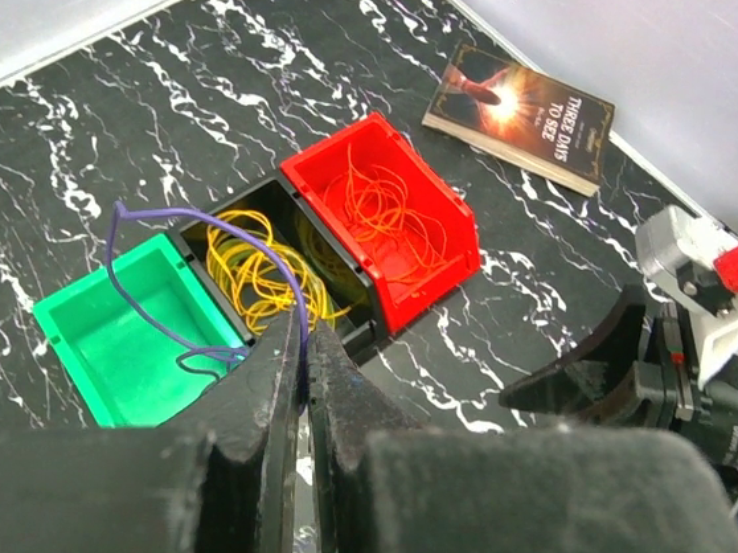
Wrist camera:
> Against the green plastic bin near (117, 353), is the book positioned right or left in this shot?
right
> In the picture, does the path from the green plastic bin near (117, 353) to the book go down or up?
up
